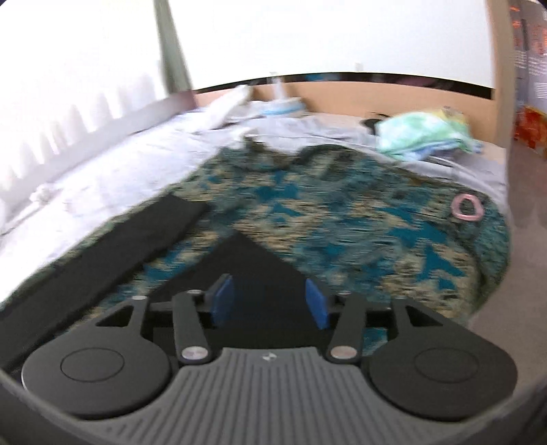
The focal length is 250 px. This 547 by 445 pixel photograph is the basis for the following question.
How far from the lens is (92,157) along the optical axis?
124.5cm

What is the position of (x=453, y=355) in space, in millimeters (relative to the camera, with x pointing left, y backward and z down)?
(-47, -46, 35)

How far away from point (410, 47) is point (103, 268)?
807mm

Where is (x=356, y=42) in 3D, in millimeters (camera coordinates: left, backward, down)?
(-235, -557, -482)

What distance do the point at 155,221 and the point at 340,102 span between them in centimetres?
63.3

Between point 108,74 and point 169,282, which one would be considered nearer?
point 169,282

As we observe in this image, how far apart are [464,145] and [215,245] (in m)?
0.45

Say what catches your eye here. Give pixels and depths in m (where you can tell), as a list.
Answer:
- pink ring [467, 207]
- teal patterned blanket [359, 219]: 0.315 m

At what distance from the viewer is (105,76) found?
44.55 inches

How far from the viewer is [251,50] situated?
0.86m

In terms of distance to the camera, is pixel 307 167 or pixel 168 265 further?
pixel 307 167

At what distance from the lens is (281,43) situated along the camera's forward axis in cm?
74.5

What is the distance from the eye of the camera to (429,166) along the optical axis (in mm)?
364

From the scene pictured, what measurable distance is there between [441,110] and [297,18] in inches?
21.50

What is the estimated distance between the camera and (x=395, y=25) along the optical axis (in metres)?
0.45

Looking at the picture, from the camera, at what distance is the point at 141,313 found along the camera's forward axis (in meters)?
0.07

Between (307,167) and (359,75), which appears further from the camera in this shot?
(359,75)

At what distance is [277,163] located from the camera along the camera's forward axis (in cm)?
47.2
